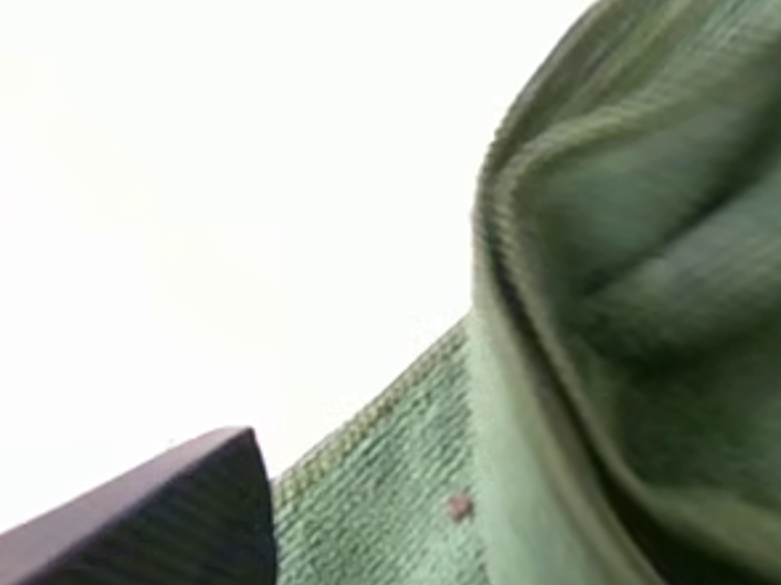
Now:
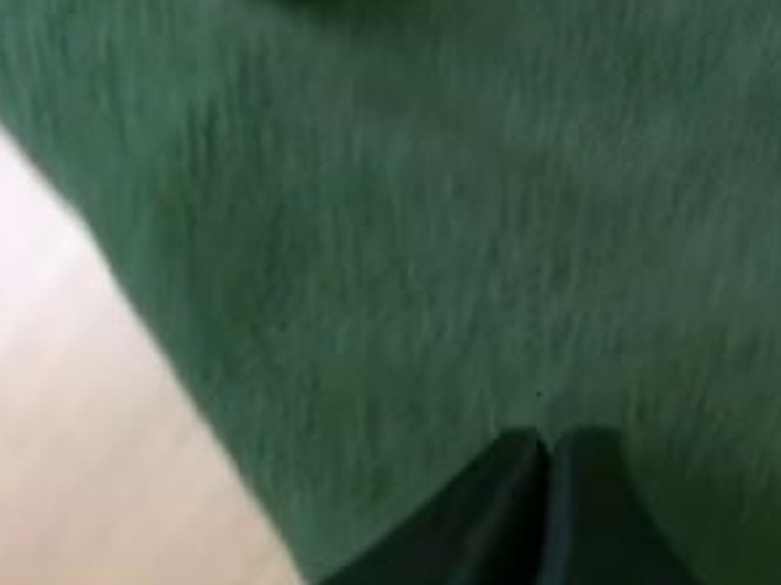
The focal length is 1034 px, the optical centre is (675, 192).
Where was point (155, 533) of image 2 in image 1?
out of view
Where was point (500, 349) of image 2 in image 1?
out of view
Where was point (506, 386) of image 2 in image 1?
out of view
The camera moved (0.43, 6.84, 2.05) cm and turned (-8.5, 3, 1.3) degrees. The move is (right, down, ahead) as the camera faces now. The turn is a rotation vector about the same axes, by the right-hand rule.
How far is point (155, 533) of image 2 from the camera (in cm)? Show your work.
Same point in image 1: out of view, so can't triangulate
Estimated depth ≈ 19.1 cm
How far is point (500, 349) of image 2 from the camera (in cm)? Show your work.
Same point in image 1: out of view, so can't triangulate
Estimated depth ≈ 13.9 cm
